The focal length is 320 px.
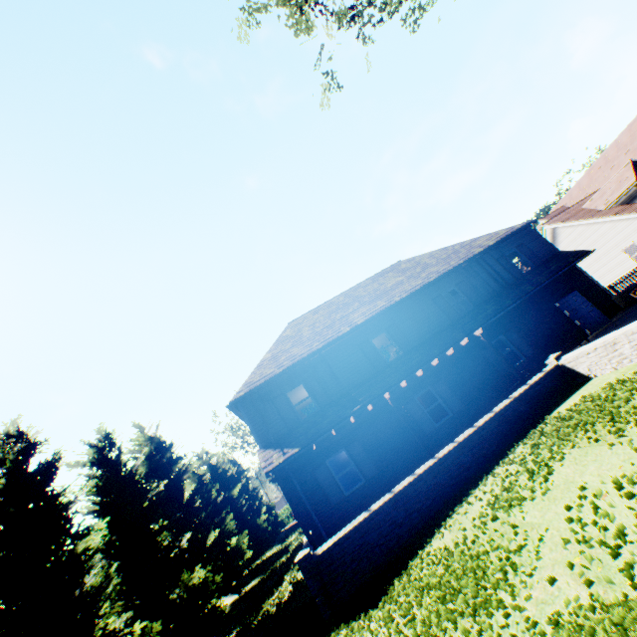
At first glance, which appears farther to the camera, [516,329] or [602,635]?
[516,329]

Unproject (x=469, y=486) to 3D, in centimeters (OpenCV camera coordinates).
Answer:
(411, 457, 867)

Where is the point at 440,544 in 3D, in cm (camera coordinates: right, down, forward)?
(275, 510, 717)

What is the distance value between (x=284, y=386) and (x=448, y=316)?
30.8 feet

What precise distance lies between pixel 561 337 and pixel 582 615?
15.7 meters

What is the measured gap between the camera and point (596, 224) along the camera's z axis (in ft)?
77.6

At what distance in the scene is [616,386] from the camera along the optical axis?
25.7ft

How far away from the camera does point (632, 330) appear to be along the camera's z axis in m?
8.16

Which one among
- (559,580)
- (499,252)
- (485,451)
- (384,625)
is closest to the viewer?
(559,580)

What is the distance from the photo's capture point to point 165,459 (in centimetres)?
2123

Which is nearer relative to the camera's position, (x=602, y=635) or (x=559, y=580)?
(x=602, y=635)

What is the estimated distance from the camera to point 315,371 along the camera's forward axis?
1550cm

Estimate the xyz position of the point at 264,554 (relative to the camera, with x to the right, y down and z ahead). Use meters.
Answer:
(-4.13, 18.00, 24.25)

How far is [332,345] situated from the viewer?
16.0 meters

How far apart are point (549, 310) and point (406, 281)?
7.72 metres

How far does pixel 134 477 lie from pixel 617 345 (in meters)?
19.1

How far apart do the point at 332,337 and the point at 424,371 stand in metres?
4.77

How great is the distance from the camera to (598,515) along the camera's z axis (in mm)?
4449

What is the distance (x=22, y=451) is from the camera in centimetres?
1026

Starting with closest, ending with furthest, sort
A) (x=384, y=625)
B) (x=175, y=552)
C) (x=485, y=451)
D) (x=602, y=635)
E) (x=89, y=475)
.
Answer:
1. (x=602, y=635)
2. (x=384, y=625)
3. (x=485, y=451)
4. (x=175, y=552)
5. (x=89, y=475)

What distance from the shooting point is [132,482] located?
47.2 feet

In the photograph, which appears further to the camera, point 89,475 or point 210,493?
point 210,493

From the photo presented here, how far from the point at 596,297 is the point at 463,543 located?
17809mm
